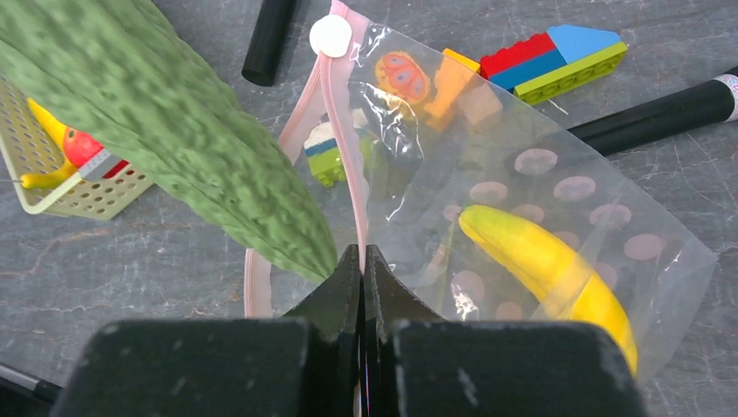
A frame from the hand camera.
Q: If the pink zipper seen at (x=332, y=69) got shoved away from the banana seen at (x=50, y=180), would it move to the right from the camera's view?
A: yes
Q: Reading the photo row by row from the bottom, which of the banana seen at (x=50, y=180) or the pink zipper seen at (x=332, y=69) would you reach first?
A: the banana
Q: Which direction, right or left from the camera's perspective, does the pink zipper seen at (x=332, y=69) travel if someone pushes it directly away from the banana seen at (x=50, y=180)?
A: right
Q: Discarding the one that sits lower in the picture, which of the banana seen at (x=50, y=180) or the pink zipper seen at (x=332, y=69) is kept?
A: the pink zipper
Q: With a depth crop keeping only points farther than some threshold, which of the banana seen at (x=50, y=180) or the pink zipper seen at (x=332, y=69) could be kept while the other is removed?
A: the banana
